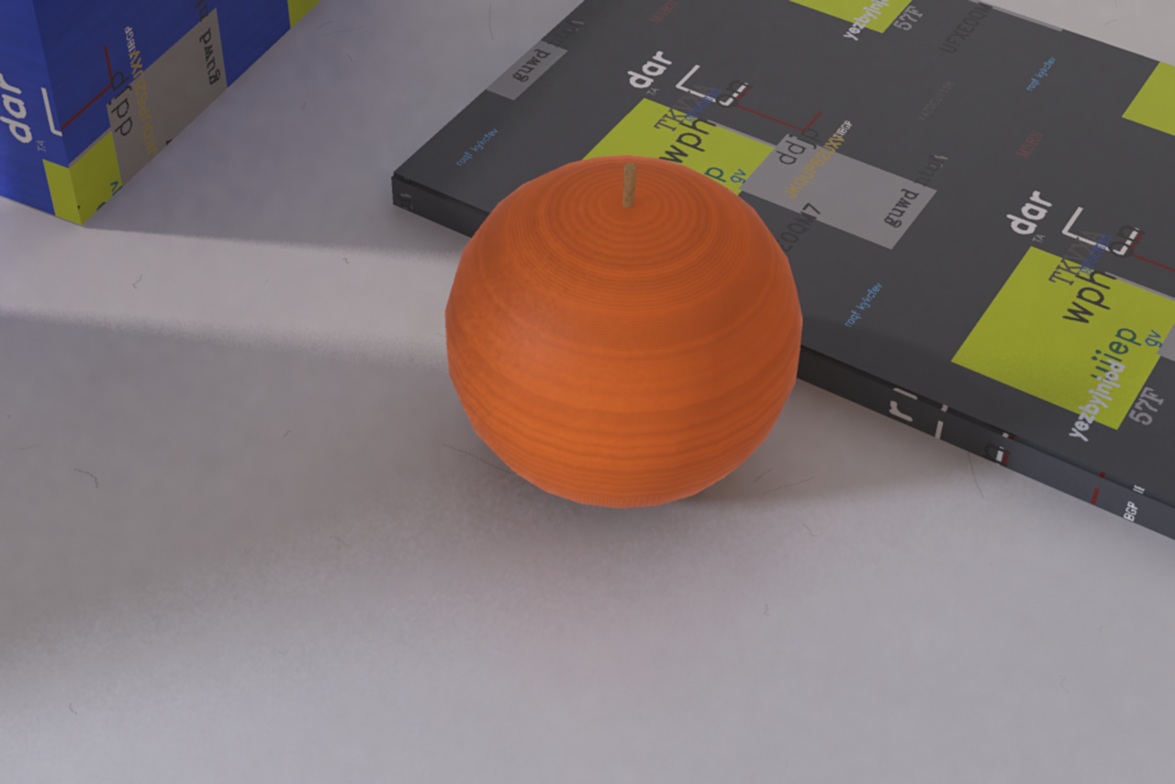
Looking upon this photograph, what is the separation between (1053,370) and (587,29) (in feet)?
0.585

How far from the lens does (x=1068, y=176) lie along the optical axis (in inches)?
20.20

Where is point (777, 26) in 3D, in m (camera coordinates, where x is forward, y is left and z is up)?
(0.560, -0.055, 0.107)

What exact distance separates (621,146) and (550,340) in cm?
13.9

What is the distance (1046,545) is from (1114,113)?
0.509 ft

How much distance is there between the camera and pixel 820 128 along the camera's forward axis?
526 mm

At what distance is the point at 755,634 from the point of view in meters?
0.416

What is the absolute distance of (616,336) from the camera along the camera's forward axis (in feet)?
1.280

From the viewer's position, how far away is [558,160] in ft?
1.686

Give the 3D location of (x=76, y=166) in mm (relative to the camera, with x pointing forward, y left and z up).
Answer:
(495, 132, 58)

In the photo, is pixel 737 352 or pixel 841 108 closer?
pixel 737 352

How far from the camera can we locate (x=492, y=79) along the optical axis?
0.556m

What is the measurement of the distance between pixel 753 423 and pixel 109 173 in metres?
0.202

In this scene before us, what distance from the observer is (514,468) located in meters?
0.421

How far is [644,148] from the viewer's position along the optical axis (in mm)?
518

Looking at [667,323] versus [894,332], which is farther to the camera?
[894,332]

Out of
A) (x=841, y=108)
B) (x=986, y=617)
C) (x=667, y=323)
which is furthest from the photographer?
(x=841, y=108)

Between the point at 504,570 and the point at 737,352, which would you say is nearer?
the point at 737,352

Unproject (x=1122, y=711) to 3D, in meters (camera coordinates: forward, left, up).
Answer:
(0.404, -0.113, -0.067)

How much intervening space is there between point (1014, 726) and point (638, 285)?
121 millimetres

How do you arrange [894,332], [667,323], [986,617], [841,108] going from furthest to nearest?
[841,108] → [894,332] → [986,617] → [667,323]

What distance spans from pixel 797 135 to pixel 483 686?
19.4 centimetres

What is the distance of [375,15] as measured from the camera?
578 millimetres
